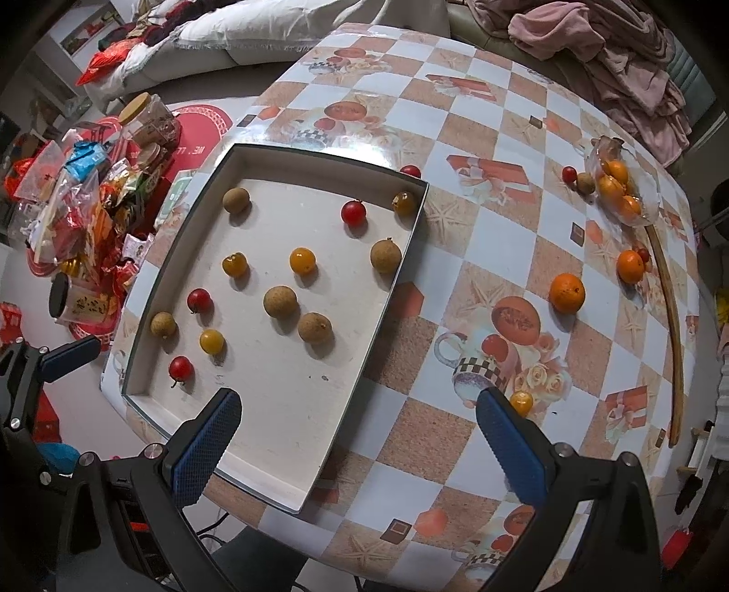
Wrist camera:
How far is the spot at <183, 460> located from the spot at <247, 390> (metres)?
0.165 metres

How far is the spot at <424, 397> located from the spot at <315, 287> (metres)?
0.129 metres

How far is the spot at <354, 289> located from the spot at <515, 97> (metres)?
0.373 metres

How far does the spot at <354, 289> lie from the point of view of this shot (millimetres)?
232 millimetres

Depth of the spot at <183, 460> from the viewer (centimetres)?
6.3 centimetres

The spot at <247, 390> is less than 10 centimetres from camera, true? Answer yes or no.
No

